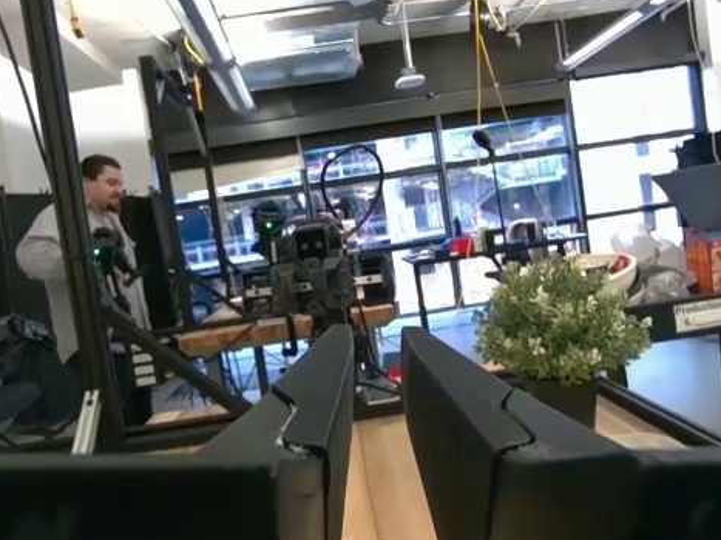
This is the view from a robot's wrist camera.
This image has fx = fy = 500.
The point at x=650, y=252 vs the point at x=363, y=45: is the first one farther from the camera?
Answer:
No
What's the depth to the point at x=108, y=329? Answer in feet.
Answer:
2.5
In this photo, does the point at x=670, y=68 lie less than 30 feet from the point the shot was taken from?
Answer:
Yes
Depth to the point at x=635, y=50, please. Answer in feet.
Answer:
15.6
Find the distance between the point at x=40, y=386 and the camera. Answer in feet.
Answer:
9.3
